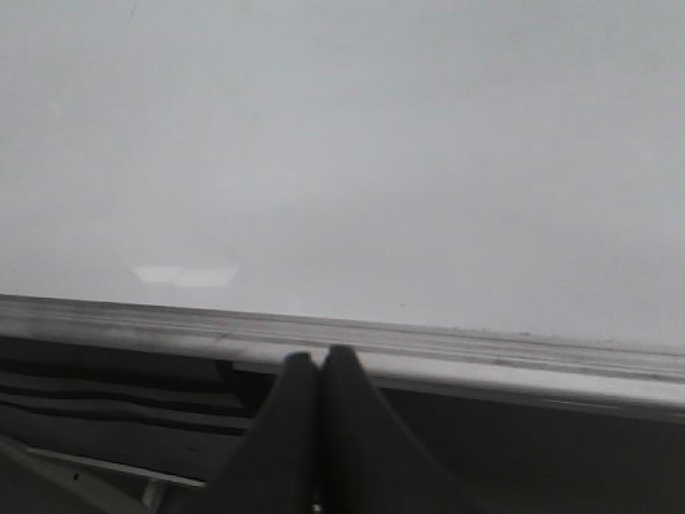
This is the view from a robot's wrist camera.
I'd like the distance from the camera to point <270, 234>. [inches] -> About 10.6 inches.
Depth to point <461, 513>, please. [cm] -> About 6.9 centimeters.
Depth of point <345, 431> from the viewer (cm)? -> About 8.6 centimeters.
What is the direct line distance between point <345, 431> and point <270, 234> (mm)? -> About 188 millimeters.
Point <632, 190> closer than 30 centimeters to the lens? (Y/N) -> Y.
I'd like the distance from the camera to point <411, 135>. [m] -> About 0.241 meters.
